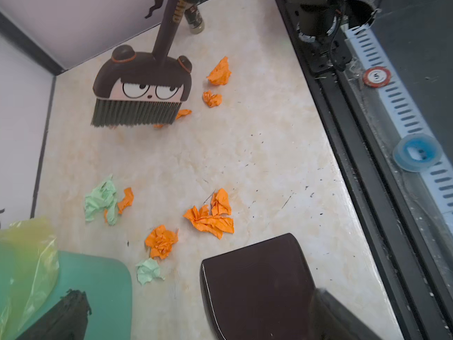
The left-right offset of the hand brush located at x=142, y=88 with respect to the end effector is 6.9 centimeters left.
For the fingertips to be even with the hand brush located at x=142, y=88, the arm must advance 29.1 centimeters.
